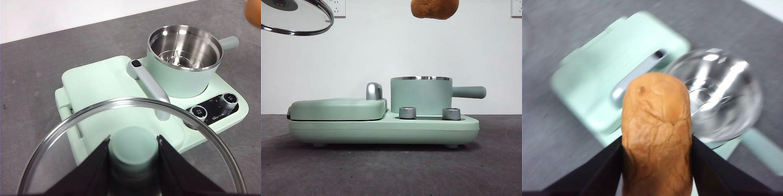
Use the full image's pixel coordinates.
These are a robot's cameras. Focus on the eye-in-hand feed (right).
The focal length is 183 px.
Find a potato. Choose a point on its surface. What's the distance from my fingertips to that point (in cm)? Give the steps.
Where the fingertips would meet: pixel (657, 141), depth ≈ 12.3 cm
Potato: pixel (656, 135), depth ≈ 10.5 cm
Forward = object depth - fingertip depth = 10.5 - 12.3 = -1.8 cm
Right of the fingertips ≈ 0.0 cm
Down from the fingertips ≈ -0.8 cm
Distance = √(forward² + right² + down²) = √((-1.8)² + 0.0² + (-0.8)²) = 2.0 cm
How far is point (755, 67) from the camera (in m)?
0.475
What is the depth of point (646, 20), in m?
0.418
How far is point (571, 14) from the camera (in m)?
0.547
